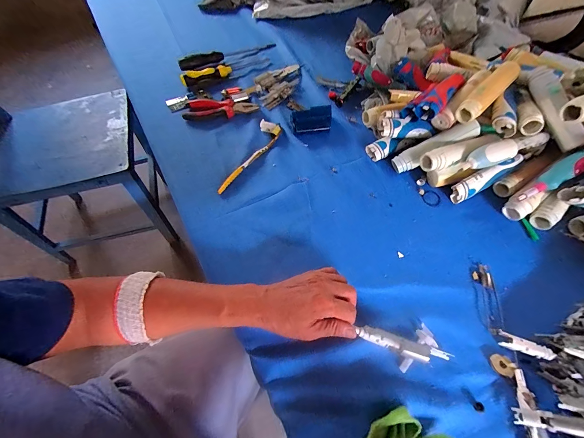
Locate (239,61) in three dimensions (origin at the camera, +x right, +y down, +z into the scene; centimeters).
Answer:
(-12.8, -38.9, 69.0)

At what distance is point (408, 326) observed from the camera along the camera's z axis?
0.37m

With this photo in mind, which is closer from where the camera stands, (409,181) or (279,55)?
(409,181)

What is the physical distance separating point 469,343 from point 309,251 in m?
0.24

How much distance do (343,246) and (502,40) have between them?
2.125ft

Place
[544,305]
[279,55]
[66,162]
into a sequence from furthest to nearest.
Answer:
[66,162]
[279,55]
[544,305]

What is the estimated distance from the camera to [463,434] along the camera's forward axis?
1.010ft

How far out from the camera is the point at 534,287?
386 millimetres

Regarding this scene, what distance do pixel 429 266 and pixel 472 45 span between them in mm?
577

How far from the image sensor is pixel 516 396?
0.32 metres

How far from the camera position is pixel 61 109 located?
972 mm

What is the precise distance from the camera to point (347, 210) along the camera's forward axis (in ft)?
1.52

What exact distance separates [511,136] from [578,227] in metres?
0.17

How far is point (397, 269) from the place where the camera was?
16.18 inches

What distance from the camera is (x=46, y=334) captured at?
298mm

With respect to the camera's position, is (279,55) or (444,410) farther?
(279,55)

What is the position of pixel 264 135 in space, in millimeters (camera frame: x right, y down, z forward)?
(-53, -164, 549)

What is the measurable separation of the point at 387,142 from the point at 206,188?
334 mm

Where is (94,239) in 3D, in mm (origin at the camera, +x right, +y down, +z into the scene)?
(-720, 76, 1030)

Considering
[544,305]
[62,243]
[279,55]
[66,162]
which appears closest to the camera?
[544,305]

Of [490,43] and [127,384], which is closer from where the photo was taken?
[127,384]

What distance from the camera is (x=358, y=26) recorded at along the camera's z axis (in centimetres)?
69.1

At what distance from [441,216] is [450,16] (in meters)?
0.56
